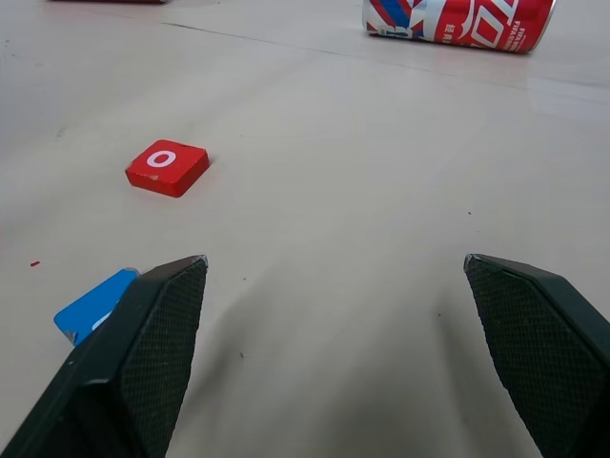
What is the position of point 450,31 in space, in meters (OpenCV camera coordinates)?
(0.113, -0.149, 0.280)

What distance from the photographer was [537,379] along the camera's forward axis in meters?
0.07

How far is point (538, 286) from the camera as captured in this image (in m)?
0.07

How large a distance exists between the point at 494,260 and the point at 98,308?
11.7 cm

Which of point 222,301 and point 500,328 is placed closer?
point 500,328

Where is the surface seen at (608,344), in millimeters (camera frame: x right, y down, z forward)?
(50, 19, 60)

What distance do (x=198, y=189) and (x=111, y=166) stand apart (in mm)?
53

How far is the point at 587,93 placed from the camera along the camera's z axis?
23.2 cm

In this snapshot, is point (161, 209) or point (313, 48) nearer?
point (161, 209)

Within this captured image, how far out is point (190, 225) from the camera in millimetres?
160

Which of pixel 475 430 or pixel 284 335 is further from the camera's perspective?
pixel 284 335

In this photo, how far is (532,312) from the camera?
73mm

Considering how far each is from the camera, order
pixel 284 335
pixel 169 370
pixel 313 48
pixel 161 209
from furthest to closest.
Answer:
1. pixel 313 48
2. pixel 161 209
3. pixel 284 335
4. pixel 169 370

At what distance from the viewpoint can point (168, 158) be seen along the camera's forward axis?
182 mm

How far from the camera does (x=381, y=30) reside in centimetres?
30.2

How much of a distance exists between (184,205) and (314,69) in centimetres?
15.4

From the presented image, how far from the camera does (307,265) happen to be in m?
0.14

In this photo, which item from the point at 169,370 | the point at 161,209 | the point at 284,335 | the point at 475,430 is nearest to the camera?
the point at 169,370

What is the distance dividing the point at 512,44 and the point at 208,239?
10.41 inches

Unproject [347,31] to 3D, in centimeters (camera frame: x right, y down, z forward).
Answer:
(4.0, -16.6, 31.5)

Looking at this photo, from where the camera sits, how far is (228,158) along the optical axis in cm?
19.1

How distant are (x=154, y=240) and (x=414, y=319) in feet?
0.34

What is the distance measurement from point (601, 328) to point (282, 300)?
0.287 feet
